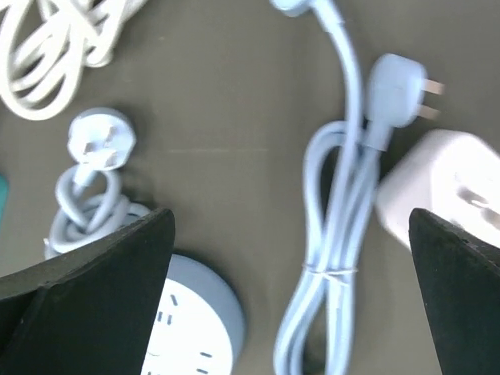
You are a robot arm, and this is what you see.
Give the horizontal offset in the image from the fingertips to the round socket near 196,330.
Left: 5.9cm.
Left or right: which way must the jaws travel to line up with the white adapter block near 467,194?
Right.
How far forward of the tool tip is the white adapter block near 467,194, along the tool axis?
~2.2cm.
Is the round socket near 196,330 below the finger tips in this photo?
Yes.
